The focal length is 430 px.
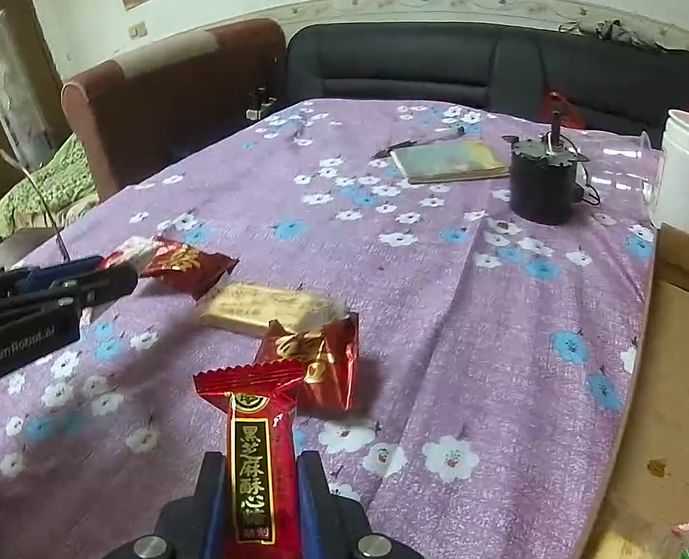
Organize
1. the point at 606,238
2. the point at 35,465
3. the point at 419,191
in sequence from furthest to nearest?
the point at 419,191, the point at 606,238, the point at 35,465

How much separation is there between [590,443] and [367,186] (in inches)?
11.76

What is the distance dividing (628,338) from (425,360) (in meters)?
0.130

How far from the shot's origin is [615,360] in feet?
0.667

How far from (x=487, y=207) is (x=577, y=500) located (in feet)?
0.829

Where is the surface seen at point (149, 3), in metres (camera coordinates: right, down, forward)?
(-0.984, -1.655, 1.893)

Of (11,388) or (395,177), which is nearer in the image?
(11,388)

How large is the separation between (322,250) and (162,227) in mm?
170

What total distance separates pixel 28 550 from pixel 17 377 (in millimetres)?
146

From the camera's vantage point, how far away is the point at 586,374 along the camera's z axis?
0.646ft

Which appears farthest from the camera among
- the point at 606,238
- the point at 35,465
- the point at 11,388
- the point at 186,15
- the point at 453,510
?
the point at 186,15

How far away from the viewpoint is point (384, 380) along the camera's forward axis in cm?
20.8

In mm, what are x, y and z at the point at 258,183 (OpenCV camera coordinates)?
(-86, -101, 428)

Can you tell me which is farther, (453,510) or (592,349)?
(592,349)

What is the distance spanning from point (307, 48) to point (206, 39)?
15.07 inches

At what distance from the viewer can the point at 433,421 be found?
18.9 centimetres

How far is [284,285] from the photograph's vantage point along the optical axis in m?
0.286

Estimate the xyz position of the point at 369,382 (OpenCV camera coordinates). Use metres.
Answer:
(0.013, 0.051, 0.209)

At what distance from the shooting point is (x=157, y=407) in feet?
0.679

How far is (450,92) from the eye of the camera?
4.257ft

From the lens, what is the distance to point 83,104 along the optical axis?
1.081m

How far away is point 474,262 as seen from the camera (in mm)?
278

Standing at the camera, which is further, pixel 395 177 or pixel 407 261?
pixel 395 177
